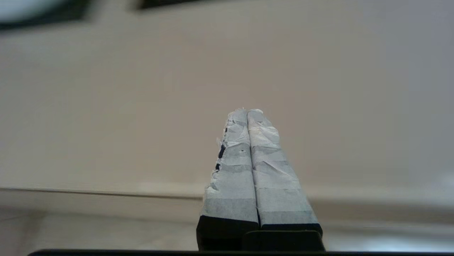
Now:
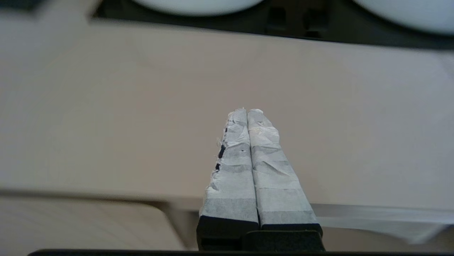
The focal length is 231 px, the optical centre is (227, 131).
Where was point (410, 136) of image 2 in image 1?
out of view
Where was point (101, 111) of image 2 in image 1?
[155, 105]
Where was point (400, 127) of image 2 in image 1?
out of view
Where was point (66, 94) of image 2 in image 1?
[123, 92]
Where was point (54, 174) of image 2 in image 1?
[125, 172]
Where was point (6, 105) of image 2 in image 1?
[80, 110]
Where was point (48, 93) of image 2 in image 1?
[108, 93]
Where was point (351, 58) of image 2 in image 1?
out of view
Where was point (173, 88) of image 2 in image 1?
[221, 70]
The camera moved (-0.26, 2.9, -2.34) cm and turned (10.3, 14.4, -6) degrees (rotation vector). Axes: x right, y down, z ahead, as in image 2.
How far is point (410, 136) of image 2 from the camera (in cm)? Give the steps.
Same point in image 1: out of view, so can't triangulate
Depth ≈ 29.4 cm
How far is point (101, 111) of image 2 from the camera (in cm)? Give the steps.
Same point in image 1: (155, 105)
Lens distortion: small
Without the rotation = (155, 105) rotated by (-10.3, -14.4, 6) degrees = (86, 135)
Parallax in y = 135 - 111 = 24 px
Pixels from centre = 135 - 131 = 4 px
Depth = (focal length × move down - pixels from centre × move ahead) / parallax = (231 × 2.9 - 4 × (-2.34)) / 24 = (669.9 - (-9.36)) / 24 = 679.26 / 24 = 28.3 cm
